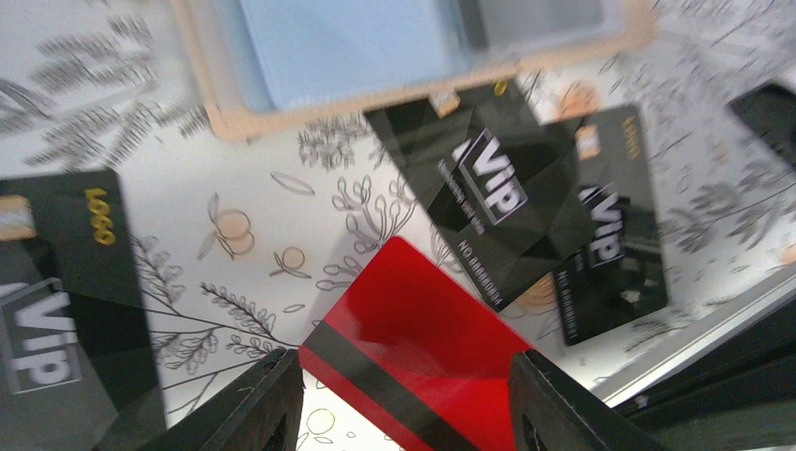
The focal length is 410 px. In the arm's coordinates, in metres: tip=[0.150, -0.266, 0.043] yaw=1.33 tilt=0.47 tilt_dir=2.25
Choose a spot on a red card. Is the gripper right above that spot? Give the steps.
Red card: at (412, 319)
Where the gripper would land: (377, 329)
Error right in the picture ≈ 0.011 m
Error up in the picture ≈ 0.003 m
Picture right, in the arm's axes = (cos(yaw), sin(yaw)) = (cos(1.33), sin(1.33)) = (0.238, 0.971)
Picture up, in the arm's axes = (-sin(yaw), cos(yaw)) = (-0.971, 0.238)
Move = error right × picture right + error up × picture up = 0.011 × (0.238, 0.971) + 0.003 × (-0.971, 0.238) = (0.000, 0.011) m
Target = tip + move = (0.150, -0.266) + (0.000, 0.011) = (0.150, -0.255) m
Distance to move = √(0.000² + 0.011²) = 0.011 m
Lined up (within 0.02 m)? 0.011 < 0.02, so yes
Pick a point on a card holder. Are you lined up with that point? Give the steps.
Card holder: at (225, 127)
Where the gripper would land: (377, 329)
Error right in the picture ≈ -0.042 m
Error up in the picture ≈ 0.062 m
Picture right, in the arm's axes = (cos(yaw), sin(yaw)) = (cos(1.33), sin(1.33)) = (0.238, 0.971)
Picture up, in the arm's axes = (-sin(yaw), cos(yaw)) = (-0.971, 0.238)
Move = error right × picture right + error up × picture up = -0.042 × (0.238, 0.971) + 0.062 × (-0.971, 0.238) = (-0.070, -0.026) m
Target = tip + move = (0.150, -0.266) + (-0.070, -0.026) = (0.080, -0.292) m
Distance to move = √((-0.070)² + (-0.026)²) = 0.075 m
Lined up (within 0.02 m)? 0.075 ≥ 0.02, so no
